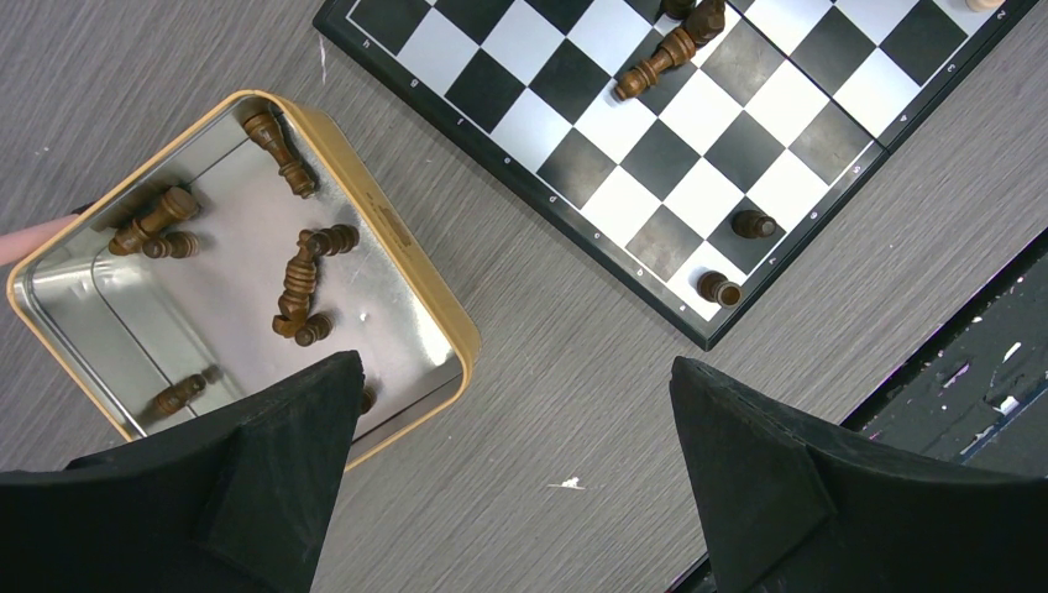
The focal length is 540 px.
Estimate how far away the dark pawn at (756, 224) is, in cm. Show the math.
Actual size ≈ 2.2 cm
Edges: (732, 224), (776, 224)
Size in pixels = 776 - 732 = 44 px
Distance = focal length · actual size / size in pixels = 540 · 2.2 / 44 = 27.0 cm
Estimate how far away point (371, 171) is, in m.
0.309
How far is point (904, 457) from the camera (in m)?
0.078
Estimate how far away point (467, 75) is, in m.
0.281
